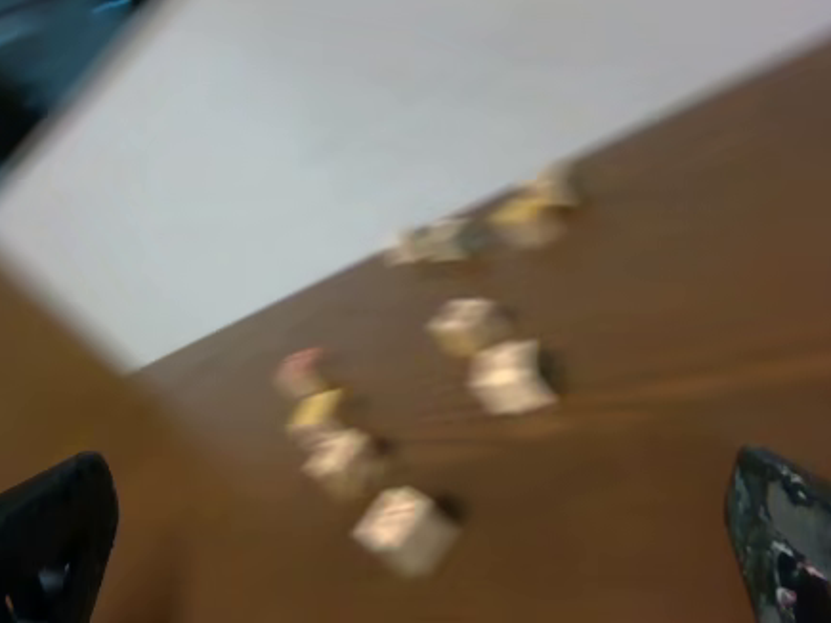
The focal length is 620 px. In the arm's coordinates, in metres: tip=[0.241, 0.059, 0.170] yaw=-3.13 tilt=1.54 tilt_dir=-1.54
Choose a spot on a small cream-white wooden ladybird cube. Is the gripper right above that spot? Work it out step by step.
Small cream-white wooden ladybird cube: pixel (511, 386)
Spot straight below the gripper: below the image
Error right in the image ≈ -0.045 m
Error up in the image ≈ 0.233 m
Image right, in the arm's axes = (cos(yaw), sin(yaw)) = (cos(-3.13), sin(-3.13)) = (-1.000, -0.012)
Image up, in the arm's axes = (-sin(yaw), cos(yaw)) = (0.012, -1.000)
Move = error right * image right + error up * image up = -0.045 * (-1.000, -0.012) + 0.233 * (0.012, -1.000) = (0.048, -0.232) m
New position = tip + move = (0.241, 0.059) + (0.048, -0.232) = (0.289, -0.173) m
Distance to move = sqrt(0.048^2 + (-0.232)^2) = 0.237 m
Lined up (within 0.02 m)? 0.237 >= 0.02, so no
